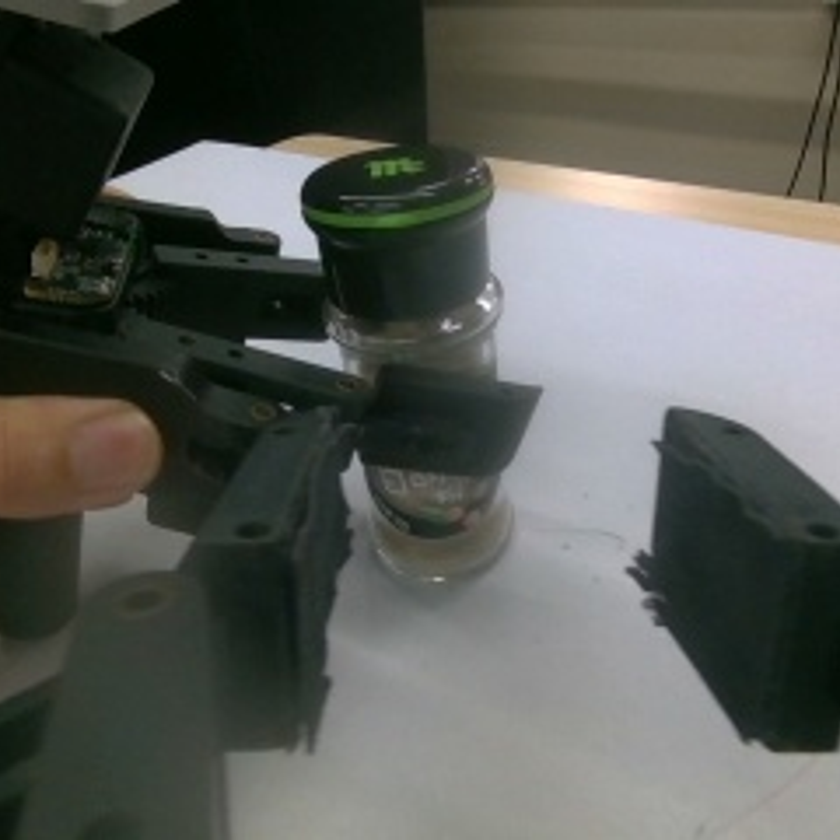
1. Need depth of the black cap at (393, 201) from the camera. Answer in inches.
It's 5.8 in away.
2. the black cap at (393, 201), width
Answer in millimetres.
The black cap at (393, 201): about 34 mm.
